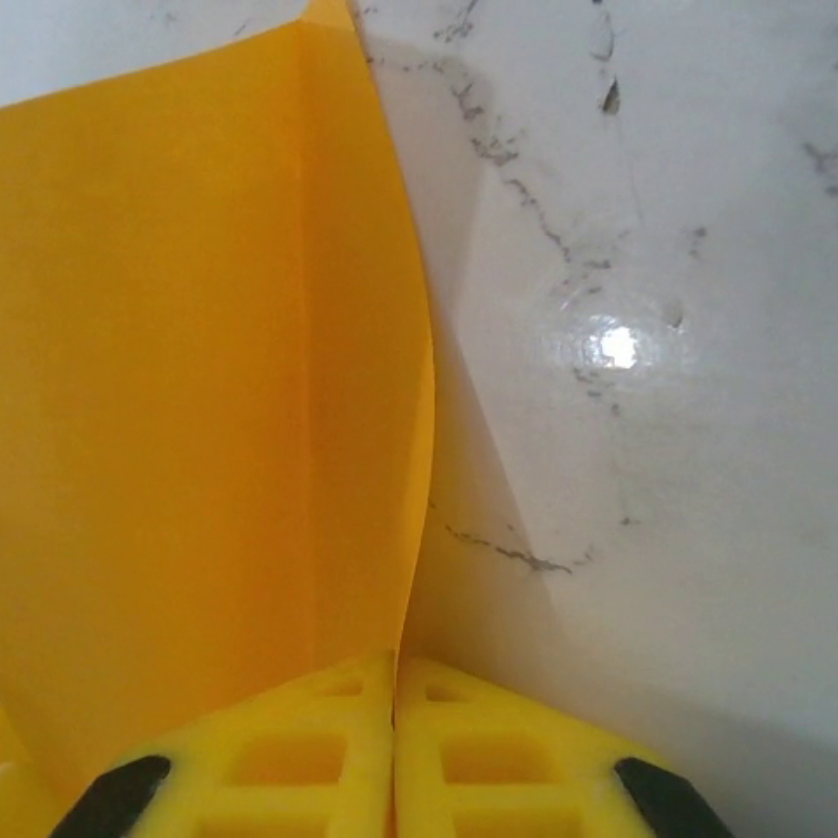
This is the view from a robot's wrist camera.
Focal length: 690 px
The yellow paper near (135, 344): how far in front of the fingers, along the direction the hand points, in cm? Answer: 2.6 cm
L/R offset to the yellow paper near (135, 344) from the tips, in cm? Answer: Left: 3.9 cm
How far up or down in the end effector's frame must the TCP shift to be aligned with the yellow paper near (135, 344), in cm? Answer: Up: 4.0 cm
